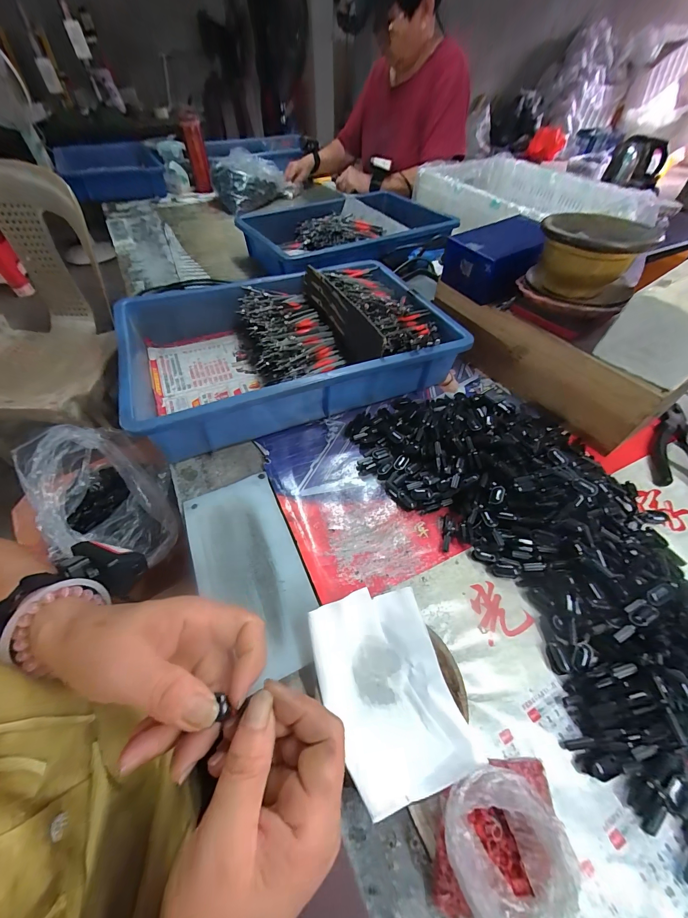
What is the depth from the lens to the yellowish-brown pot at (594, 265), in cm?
38.8
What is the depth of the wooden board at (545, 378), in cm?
46.2
